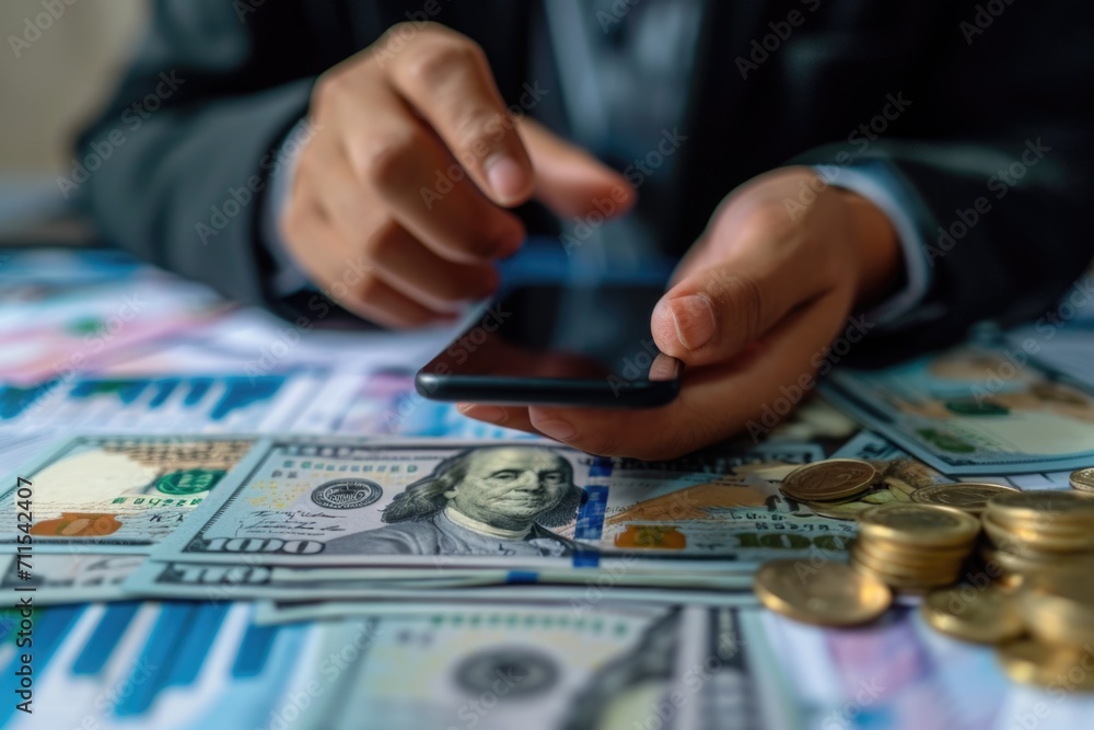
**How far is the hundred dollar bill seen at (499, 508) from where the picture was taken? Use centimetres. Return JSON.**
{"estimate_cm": 26}

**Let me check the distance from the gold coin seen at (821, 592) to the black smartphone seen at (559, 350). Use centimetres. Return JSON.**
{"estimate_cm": 10}

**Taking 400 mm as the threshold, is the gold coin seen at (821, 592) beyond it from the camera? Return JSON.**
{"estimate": false}

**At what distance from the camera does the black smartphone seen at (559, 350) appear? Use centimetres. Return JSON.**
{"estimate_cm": 30}

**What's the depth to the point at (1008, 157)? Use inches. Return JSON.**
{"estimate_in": 15}

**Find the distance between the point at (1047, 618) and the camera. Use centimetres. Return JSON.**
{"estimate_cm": 20}

